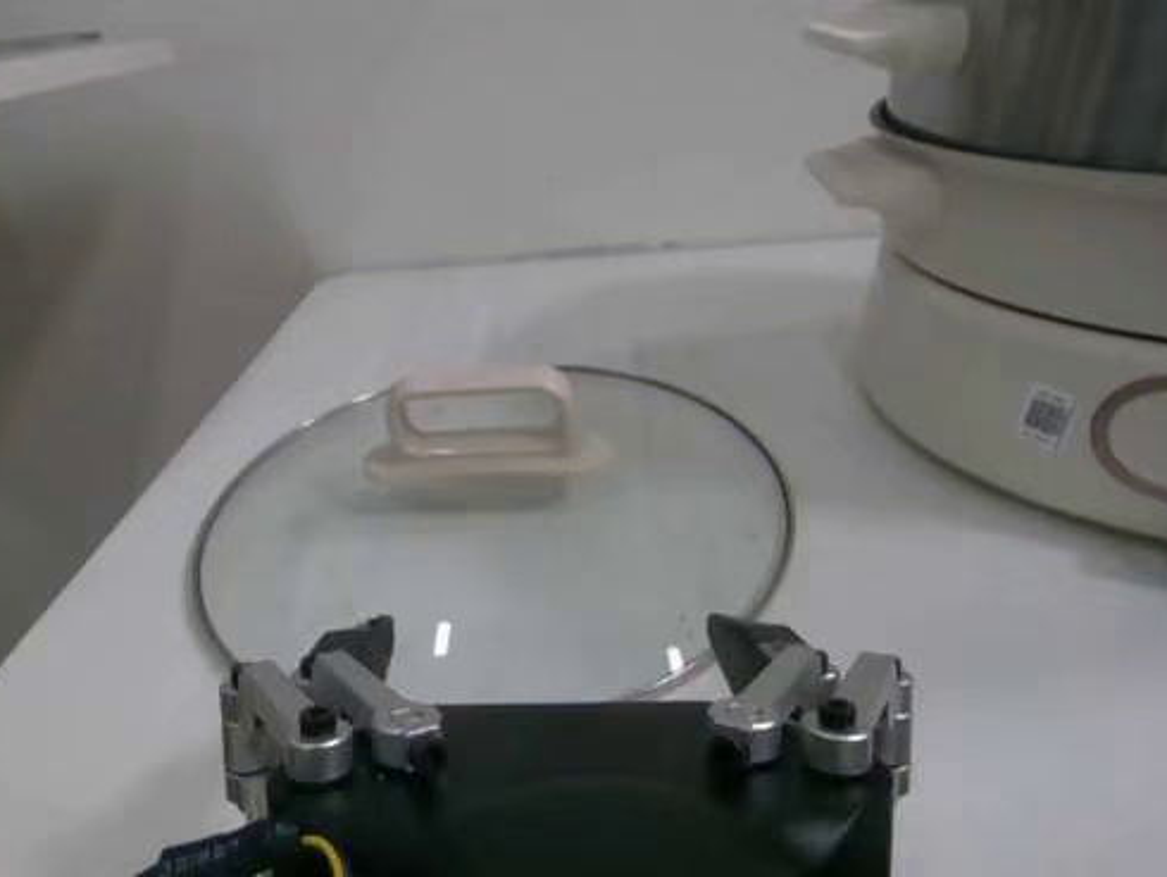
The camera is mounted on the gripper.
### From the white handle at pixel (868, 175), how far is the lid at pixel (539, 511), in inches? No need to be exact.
approx. 8 inches

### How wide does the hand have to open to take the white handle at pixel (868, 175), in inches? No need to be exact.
approx. 1 inch

